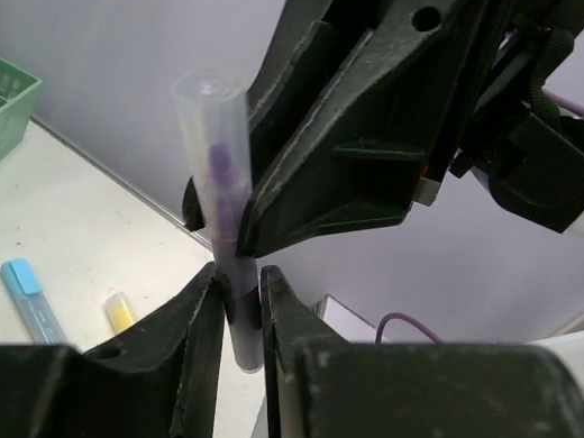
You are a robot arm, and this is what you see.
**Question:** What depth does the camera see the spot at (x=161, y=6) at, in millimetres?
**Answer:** 569 mm

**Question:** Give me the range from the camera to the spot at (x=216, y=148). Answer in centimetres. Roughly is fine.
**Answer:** 9 cm

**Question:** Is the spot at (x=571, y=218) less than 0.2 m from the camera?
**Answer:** no

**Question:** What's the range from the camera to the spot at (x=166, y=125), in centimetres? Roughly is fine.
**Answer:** 63 cm

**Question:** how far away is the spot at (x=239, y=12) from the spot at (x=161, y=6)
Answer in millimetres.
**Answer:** 107 mm

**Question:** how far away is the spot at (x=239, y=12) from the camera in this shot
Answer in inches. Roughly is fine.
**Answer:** 22 in

